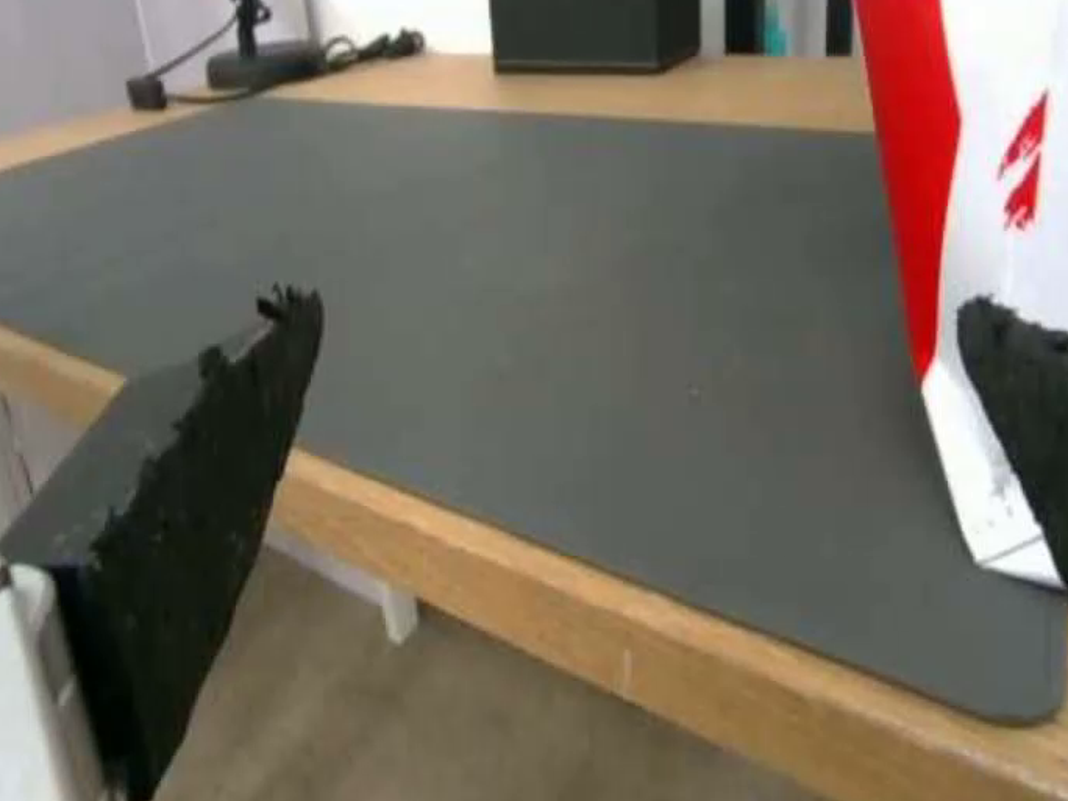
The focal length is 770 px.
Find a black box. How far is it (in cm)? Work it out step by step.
Location: (606, 8)
Opposite edges: (490, 17), (699, 1)
Span in the image = sqrt((699 - 490)^2 + (17 - 1)^2) = 210 px
Real span ≈ 22.8 cm
Depth = focal length * real span / span in the image = 770 * 22.8 / 210 = 83.6 cm
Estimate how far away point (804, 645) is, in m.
0.208
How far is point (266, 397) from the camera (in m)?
0.110
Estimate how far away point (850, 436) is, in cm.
27.7
